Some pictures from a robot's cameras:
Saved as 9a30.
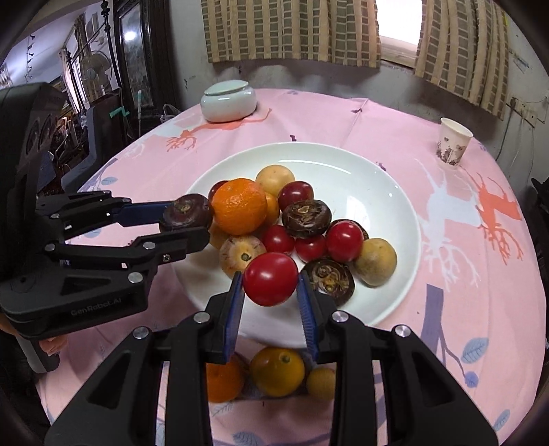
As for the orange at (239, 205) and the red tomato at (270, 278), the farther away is the orange.
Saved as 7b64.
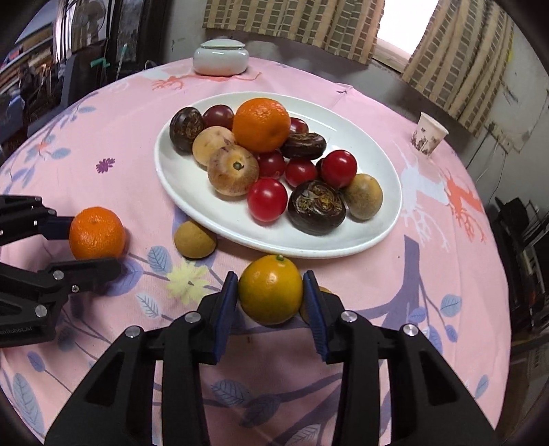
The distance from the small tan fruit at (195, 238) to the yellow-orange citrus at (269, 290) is 6 centimetres.
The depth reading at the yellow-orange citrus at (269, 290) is 11 centimetres.
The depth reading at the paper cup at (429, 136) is 31 centimetres.
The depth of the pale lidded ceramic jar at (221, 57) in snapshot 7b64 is 35 centimetres.
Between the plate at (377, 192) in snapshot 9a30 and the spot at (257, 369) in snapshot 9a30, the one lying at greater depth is the plate at (377, 192) in snapshot 9a30.
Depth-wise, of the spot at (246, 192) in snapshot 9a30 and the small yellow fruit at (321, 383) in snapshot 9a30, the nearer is the small yellow fruit at (321, 383) in snapshot 9a30.
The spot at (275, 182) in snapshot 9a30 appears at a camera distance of 23 centimetres.
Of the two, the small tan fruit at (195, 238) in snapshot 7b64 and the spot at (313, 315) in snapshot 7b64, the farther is the small tan fruit at (195, 238) in snapshot 7b64.
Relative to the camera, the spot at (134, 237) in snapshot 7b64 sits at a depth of 14 centimetres.
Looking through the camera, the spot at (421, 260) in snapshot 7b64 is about 18 centimetres away.
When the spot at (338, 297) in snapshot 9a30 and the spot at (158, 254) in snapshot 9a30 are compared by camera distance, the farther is the spot at (338, 297) in snapshot 9a30.
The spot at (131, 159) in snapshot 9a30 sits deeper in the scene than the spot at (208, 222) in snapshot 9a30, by 22 centimetres.
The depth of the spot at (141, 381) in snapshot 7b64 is 5 centimetres.
